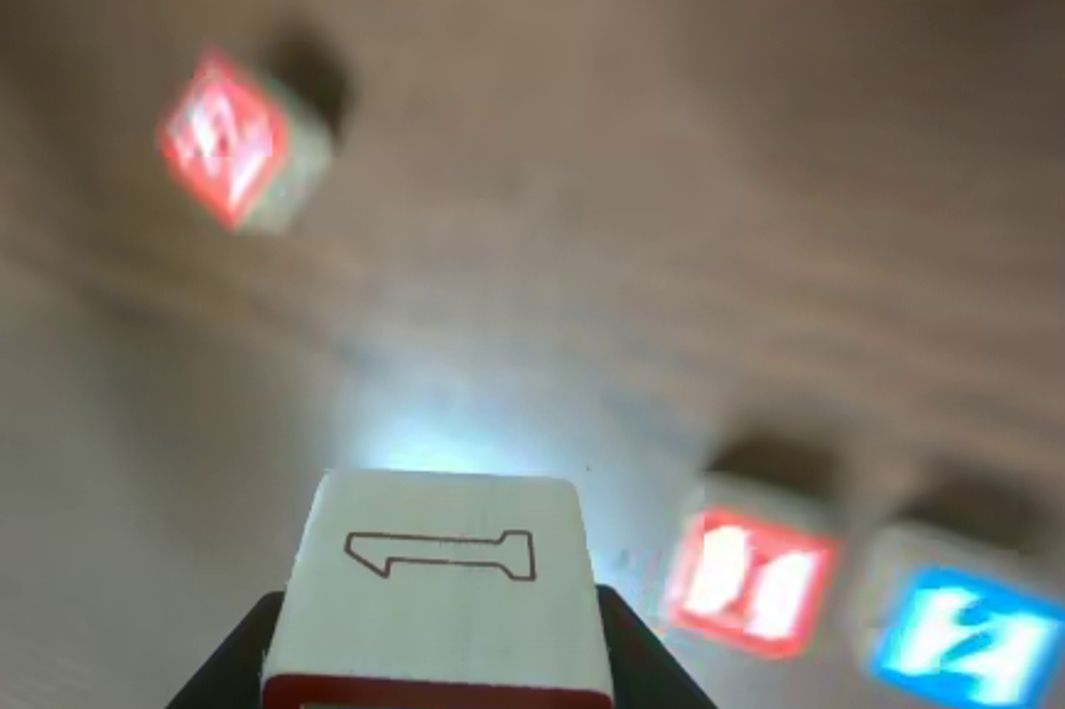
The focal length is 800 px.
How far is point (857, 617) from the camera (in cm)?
20.7
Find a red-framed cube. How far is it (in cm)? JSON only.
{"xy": [241, 133], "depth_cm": 20.8}
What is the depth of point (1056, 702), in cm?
19.5
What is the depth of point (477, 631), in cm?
7.3
